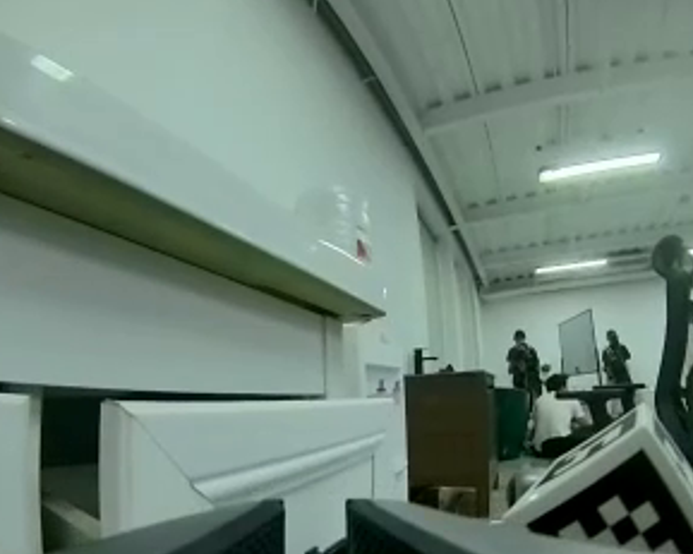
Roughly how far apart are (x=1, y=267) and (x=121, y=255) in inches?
3.01

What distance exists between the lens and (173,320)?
0.784 ft

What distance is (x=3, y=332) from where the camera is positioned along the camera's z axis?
0.133 meters

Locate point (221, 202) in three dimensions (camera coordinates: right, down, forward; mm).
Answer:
(-82, -51, 231)

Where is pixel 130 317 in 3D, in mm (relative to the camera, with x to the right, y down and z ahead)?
(-137, 24, 206)

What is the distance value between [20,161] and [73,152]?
0.026 meters

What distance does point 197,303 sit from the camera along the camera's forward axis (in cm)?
26.4

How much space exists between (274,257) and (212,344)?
84 millimetres

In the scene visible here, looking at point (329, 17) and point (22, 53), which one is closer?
point (22, 53)

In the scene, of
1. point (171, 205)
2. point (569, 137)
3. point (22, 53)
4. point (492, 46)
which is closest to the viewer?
point (22, 53)

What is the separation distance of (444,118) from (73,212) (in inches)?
122.38

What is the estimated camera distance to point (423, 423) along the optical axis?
180.8 centimetres

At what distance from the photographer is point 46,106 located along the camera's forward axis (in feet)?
0.423

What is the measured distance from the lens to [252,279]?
31.2 cm

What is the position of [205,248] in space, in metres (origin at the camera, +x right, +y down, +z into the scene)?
(-0.099, -0.022, 0.244)

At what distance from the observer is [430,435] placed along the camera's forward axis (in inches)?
70.28

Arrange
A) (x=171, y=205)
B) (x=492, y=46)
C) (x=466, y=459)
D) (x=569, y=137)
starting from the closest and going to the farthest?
(x=171, y=205) < (x=466, y=459) < (x=492, y=46) < (x=569, y=137)

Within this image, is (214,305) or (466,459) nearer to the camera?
(214,305)

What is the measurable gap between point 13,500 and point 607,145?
4269 millimetres

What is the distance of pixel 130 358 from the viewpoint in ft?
0.655

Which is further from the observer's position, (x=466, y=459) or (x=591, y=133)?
(x=591, y=133)

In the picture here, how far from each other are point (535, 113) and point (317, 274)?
3300mm

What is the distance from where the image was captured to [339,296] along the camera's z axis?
389 millimetres
